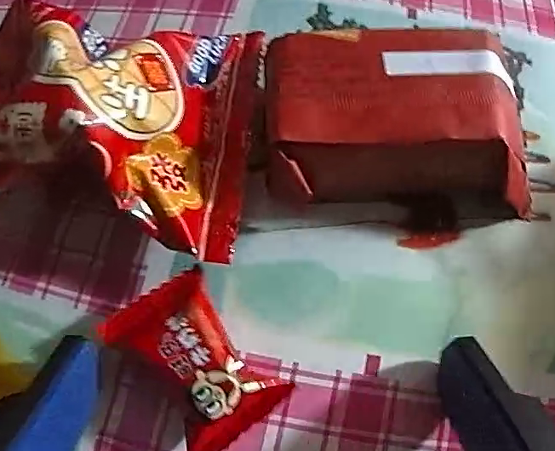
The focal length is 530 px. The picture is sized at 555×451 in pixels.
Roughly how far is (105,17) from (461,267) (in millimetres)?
151

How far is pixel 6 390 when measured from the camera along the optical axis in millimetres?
122

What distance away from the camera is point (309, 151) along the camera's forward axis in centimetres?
12.2

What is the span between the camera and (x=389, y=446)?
115 mm

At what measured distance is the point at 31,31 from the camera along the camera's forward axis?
0.402 ft

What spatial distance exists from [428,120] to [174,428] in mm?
96

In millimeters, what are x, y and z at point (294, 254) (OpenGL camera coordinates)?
(4, -8, -136)

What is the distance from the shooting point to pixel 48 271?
0.136m

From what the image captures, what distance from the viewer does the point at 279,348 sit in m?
0.126

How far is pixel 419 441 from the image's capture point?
11.5 centimetres

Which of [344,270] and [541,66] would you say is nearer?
[344,270]

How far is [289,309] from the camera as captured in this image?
0.130 metres

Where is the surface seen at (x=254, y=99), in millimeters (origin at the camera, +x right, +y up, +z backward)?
(-6, 35, -143)

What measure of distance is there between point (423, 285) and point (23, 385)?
109mm

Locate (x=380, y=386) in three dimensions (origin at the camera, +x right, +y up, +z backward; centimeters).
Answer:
(2.5, -3.9, -12.1)

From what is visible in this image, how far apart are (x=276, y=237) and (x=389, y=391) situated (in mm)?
49

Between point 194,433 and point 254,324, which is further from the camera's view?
point 254,324

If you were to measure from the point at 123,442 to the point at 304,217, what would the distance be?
0.247ft

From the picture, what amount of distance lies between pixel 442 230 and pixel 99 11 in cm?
14.6

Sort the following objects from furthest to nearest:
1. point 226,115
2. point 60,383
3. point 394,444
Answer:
point 226,115 → point 394,444 → point 60,383

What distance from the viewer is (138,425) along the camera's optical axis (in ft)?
0.390

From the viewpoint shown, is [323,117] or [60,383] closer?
[60,383]

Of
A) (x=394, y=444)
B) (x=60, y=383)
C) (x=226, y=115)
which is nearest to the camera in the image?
(x=60, y=383)
